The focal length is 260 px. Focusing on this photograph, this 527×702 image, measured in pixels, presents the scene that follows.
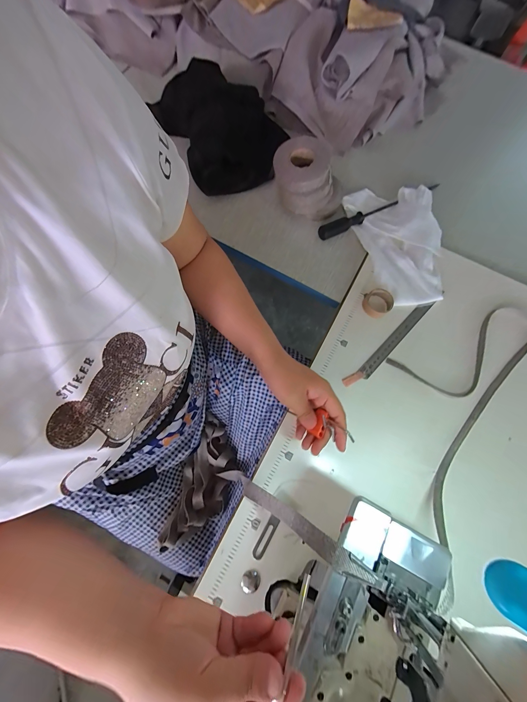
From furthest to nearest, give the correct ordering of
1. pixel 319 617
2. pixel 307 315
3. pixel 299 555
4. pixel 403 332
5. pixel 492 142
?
1. pixel 307 315
2. pixel 492 142
3. pixel 403 332
4. pixel 299 555
5. pixel 319 617

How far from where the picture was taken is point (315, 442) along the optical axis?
1.121 ft

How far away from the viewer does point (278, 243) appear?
19.16 inches

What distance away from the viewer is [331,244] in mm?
486

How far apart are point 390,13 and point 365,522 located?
888 mm

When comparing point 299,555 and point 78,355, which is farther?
point 299,555

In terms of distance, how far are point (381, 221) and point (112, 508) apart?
72.4 cm

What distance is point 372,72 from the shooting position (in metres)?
0.491

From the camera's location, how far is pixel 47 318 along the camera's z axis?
0.619 feet

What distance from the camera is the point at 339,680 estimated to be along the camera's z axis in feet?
0.745

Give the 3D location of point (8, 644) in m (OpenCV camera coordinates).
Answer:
(-0.214, 0.247, 0.222)

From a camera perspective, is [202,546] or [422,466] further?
[202,546]

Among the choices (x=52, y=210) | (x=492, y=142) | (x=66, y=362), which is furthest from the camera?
(x=492, y=142)

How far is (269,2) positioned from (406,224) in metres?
0.534

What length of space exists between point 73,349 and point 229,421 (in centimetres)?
38.8

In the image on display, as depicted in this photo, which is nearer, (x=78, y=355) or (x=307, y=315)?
(x=78, y=355)

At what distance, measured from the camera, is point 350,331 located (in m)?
0.442

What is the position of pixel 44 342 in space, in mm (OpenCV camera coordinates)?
(-163, -7, 195)

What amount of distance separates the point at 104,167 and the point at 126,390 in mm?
181

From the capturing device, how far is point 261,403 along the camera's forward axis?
0.503 meters

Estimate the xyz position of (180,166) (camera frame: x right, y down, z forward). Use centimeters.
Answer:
(-8.8, -19.4, 27.7)

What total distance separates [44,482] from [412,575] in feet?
1.142

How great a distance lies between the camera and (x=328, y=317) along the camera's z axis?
1.185m
